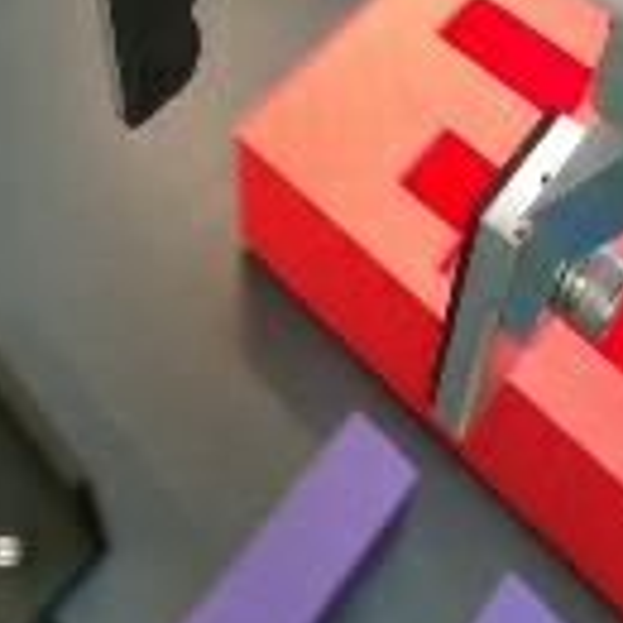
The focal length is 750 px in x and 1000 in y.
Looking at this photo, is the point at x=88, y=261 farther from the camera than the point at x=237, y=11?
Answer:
No
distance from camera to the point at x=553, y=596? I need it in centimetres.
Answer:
28.9
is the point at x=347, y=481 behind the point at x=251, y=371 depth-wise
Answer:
No
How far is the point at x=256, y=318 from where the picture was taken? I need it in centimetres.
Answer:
33.9
